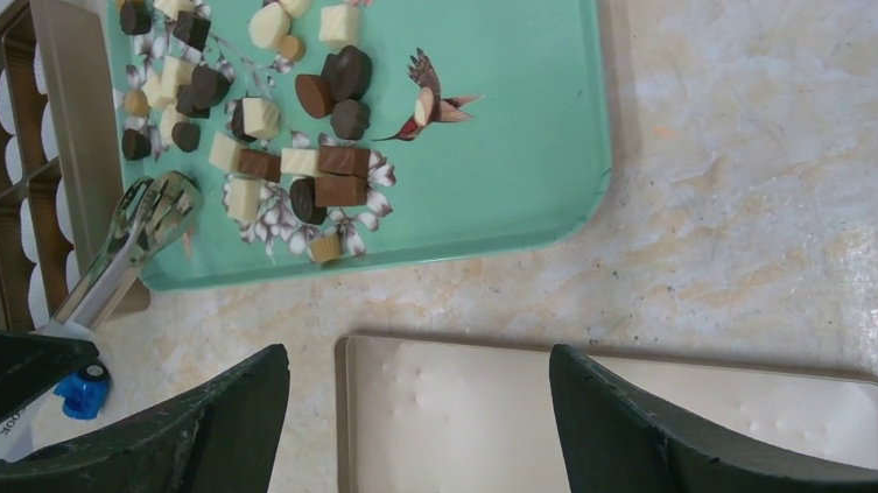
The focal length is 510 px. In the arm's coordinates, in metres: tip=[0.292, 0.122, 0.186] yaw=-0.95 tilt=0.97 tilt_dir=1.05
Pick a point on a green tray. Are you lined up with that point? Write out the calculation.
Green tray: at (499, 175)
Spot straight below the gripper: (574, 314)
Offset right in the picture ~ -0.045 m
Offset up in the picture ~ 0.084 m
Picture right, in the arm's axes = (cos(yaw), sin(yaw)) = (cos(-0.95), sin(-0.95)) = (0.582, -0.813)
Picture up, in the arm's axes = (-sin(yaw), cos(yaw)) = (0.813, 0.582)
Move = offset right * picture right + offset up * picture up = -0.045 * (0.582, -0.813) + 0.084 * (0.813, 0.582) = (0.042, 0.085) m
Goal = tip + move = (0.292, 0.122) + (0.042, 0.085) = (0.334, 0.207) m
Distance to move = sqrt(0.042**2 + 0.085**2) = 0.095 m
Lined up (within 0.02 m)? 0.095 >= 0.02, so no
